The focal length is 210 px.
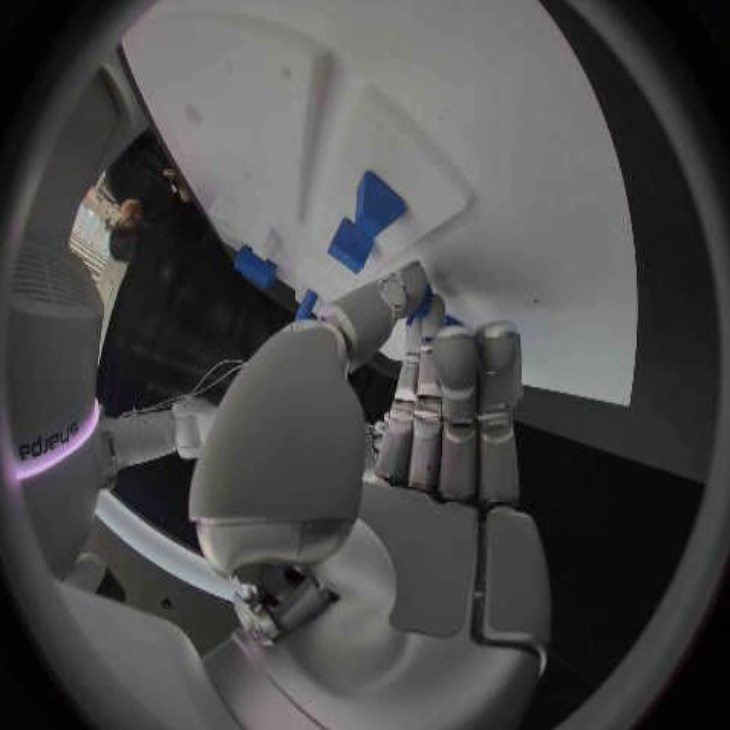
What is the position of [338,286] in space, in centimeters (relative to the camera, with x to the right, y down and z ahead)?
(-2.7, -6.5, 21.1)

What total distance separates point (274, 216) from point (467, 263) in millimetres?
150

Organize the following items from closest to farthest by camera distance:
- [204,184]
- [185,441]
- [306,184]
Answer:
[306,184] < [204,184] < [185,441]

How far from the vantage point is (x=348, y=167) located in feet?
0.242

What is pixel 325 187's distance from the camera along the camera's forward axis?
97 mm

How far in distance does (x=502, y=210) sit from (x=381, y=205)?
0.047m

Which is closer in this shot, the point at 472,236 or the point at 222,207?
the point at 472,236

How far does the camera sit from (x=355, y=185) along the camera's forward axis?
0.268ft

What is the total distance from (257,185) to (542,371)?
9.62 inches

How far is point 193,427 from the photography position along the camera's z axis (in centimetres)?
38.2

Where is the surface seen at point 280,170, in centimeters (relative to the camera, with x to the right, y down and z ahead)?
(-4.7, -8.7, 9.2)

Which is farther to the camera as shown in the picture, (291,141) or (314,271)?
(314,271)

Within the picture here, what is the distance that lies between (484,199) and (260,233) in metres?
0.193

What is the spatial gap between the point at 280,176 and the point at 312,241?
6.2 cm

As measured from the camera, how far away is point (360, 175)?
75mm

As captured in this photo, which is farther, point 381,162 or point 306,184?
point 306,184

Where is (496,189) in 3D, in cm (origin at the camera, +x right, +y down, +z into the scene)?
(4.7, -5.0, 5.5)

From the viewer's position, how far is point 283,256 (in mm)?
229

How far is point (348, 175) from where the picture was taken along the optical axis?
0.256 feet

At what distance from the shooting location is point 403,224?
0.088m

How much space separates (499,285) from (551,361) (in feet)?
0.251

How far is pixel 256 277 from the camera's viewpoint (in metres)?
0.264

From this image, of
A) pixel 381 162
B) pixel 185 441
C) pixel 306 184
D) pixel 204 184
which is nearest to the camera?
pixel 381 162
